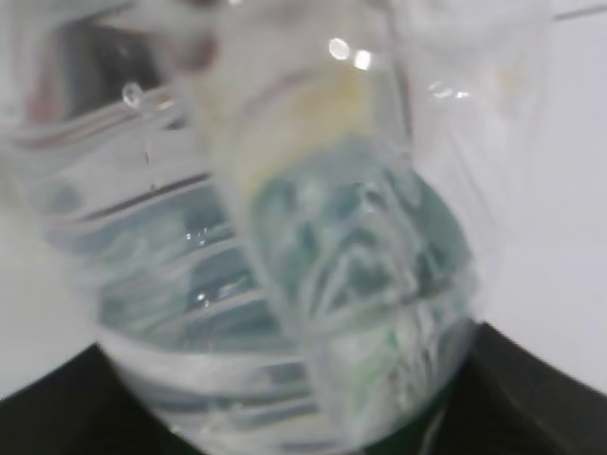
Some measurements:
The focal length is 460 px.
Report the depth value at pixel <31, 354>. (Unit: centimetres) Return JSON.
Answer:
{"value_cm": 25.6}
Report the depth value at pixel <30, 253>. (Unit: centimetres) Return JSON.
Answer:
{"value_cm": 26.2}
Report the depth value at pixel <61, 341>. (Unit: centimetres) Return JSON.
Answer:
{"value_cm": 26.9}
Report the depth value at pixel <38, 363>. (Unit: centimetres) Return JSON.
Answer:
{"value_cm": 25.8}
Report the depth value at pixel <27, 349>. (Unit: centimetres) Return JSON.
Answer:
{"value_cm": 25.5}
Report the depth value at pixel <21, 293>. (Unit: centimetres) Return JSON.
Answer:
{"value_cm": 25.5}
